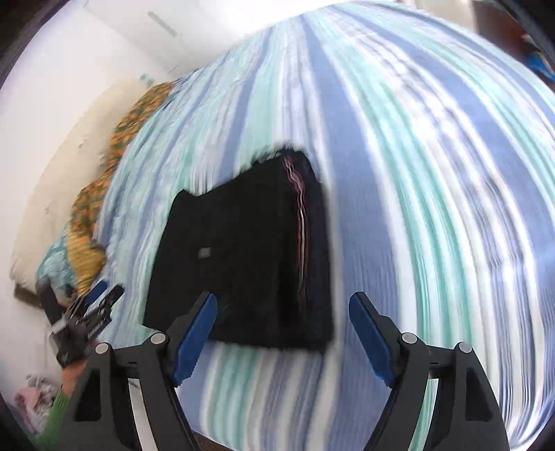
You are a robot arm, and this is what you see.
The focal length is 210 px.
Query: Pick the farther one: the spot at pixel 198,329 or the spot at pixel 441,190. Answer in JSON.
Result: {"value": "spot at pixel 441,190"}
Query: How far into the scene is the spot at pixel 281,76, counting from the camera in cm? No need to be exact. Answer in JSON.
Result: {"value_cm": 42}
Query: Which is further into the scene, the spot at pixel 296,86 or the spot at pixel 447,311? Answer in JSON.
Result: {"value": "spot at pixel 296,86"}
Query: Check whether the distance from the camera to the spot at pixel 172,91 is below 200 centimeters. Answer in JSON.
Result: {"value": true}
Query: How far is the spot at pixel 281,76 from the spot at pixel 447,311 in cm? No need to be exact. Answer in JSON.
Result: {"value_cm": 55}
